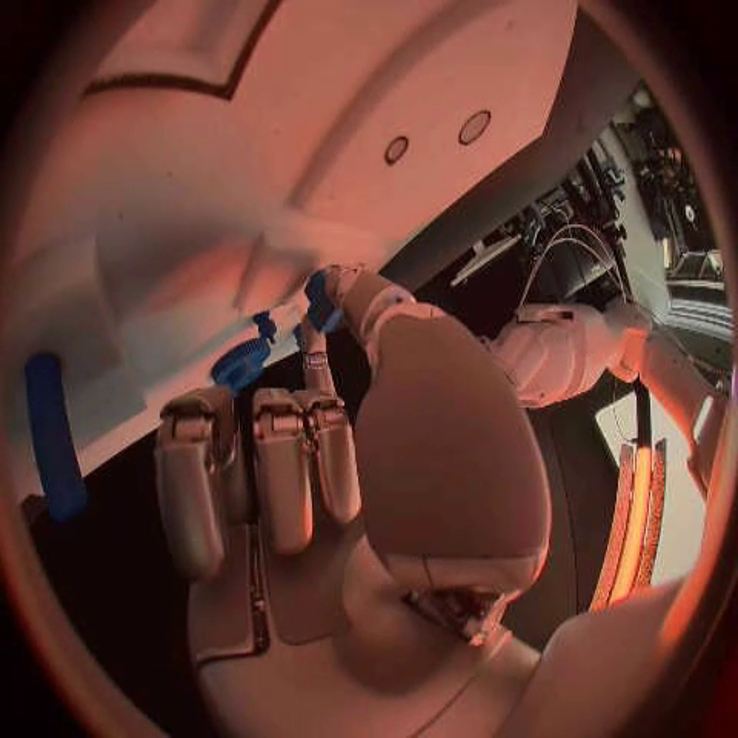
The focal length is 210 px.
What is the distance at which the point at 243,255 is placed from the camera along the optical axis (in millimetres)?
82

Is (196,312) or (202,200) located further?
(196,312)

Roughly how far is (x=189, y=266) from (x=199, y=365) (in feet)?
0.32

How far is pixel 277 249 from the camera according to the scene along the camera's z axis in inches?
3.54

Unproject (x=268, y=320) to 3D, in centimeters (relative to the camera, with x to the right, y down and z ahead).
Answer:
(-7.0, -2.8, 14.3)

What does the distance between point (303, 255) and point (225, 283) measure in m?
0.04

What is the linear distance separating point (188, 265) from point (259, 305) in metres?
0.06

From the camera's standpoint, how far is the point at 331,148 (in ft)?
0.20

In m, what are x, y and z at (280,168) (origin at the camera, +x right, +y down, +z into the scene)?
(-0.029, -0.056, 0.057)

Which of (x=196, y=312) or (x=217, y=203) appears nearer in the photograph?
(x=217, y=203)

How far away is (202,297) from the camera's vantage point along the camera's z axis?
81 millimetres

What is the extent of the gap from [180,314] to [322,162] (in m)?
0.09

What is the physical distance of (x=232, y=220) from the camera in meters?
0.06

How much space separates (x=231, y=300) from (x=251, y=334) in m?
0.06

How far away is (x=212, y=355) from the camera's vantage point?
0.14 m

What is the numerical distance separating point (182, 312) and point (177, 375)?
70mm

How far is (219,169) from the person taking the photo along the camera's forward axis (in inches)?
1.67

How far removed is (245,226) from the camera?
0.07m

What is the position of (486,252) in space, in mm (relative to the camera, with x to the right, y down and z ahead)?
(859, -641, 1205)

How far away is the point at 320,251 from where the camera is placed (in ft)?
0.38
